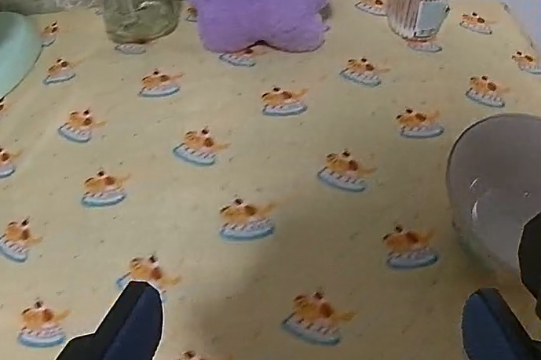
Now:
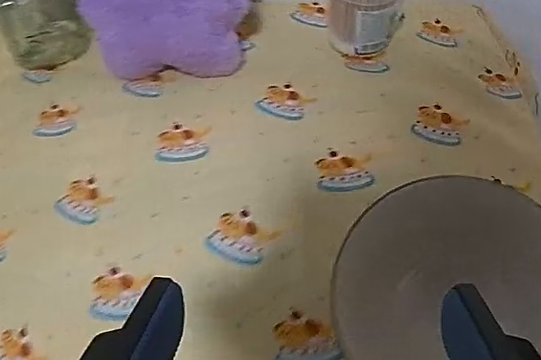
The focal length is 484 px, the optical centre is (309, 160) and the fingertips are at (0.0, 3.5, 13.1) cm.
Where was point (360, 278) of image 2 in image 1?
[445, 199]
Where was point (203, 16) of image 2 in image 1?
out of view
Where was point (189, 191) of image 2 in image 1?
[296, 138]
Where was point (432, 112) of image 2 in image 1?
[480, 82]
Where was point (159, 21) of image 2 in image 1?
[265, 0]
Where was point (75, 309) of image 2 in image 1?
[205, 235]
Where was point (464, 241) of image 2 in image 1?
[527, 163]
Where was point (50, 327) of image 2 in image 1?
[180, 252]
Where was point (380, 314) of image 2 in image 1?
[465, 224]
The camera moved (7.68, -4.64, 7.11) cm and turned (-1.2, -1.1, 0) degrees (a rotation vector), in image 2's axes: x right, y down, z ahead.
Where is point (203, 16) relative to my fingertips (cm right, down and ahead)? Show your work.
In image 1: out of view, so can't triangulate
Depth by eye ~ 33.3 cm
Right of the camera ~ -7.7 cm
Down from the camera ~ -10.4 cm
Offset = (right, down, depth) - fingertips = (-7.7, -10.4, 33.3) - (0.0, 3.5, 13.1) = (-7.7, -13.9, 20.2) cm
Between the fingers? no
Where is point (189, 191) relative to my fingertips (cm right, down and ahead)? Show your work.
In image 1: (296, 138)
Lens distortion: small
With the camera's turn undone = (296, 138) rotated by (1.2, 1.1, 0) degrees = (305, 128)
Shift in x = 305 - 189 = 116 px
Pixels from centre = 305 - 309 = -4 px
Depth = (focal length * move right - pixels from centre * move ahead) / shift = (484 * 7.68 - (-4) * 7.11) / 116 = (3717.12 - (-28.44)) / 116 = 3745.56 / 116 = 32.3 cm
Right of the camera ~ -8.2 cm
Down from the camera ~ 2.1 cm
Offset = (right, down, depth) - fingertips = (-8.2, 2.1, 32.3) - (0.0, 3.5, 13.1) = (-8.2, -1.4, 19.2) cm
Between the fingers? no
